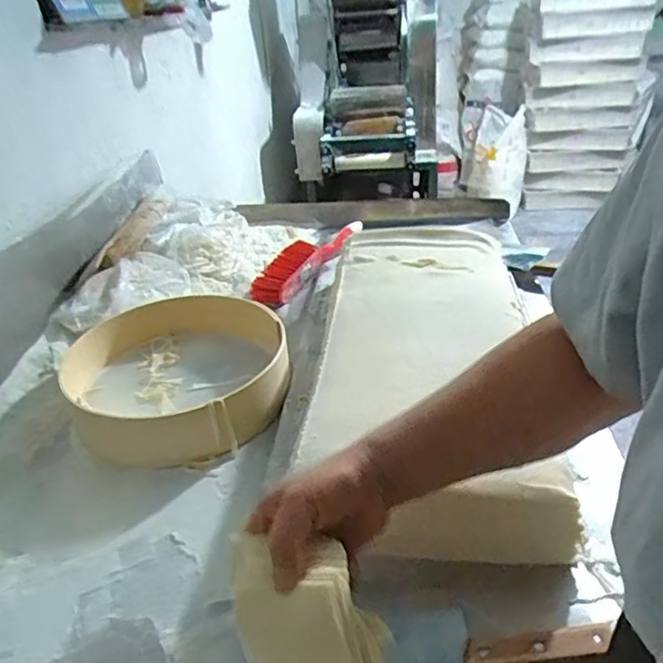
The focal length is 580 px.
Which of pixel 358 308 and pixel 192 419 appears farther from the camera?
pixel 358 308

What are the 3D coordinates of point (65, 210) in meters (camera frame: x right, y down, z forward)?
(-0.416, -0.189, 0.899)

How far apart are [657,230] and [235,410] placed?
0.515 metres

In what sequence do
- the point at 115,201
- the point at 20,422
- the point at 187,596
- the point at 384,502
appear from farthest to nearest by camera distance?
the point at 115,201 → the point at 20,422 → the point at 187,596 → the point at 384,502

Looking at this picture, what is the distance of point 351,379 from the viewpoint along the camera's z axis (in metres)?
0.635

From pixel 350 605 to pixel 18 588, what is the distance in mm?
376

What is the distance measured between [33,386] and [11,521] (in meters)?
0.225

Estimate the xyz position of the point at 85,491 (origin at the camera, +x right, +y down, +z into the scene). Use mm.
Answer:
(-278, 181, 649)

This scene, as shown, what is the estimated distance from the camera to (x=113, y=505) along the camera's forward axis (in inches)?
24.83

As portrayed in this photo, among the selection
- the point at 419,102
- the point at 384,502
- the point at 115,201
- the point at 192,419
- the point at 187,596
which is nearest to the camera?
the point at 384,502

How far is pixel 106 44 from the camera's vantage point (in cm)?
109.3

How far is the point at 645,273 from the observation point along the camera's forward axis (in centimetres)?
26.5

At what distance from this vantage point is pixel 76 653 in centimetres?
49.2

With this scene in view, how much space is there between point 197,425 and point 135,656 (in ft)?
0.781

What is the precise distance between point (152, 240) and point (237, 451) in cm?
54.3

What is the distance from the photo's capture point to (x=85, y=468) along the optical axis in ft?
2.193

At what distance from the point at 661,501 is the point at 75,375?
742 millimetres

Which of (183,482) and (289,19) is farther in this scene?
(289,19)

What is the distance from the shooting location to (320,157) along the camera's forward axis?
7.160ft

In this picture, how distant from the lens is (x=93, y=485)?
65.4 centimetres

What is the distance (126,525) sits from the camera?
23.95 inches

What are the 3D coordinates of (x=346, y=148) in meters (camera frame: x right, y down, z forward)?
(0.056, -0.676, 2.124)
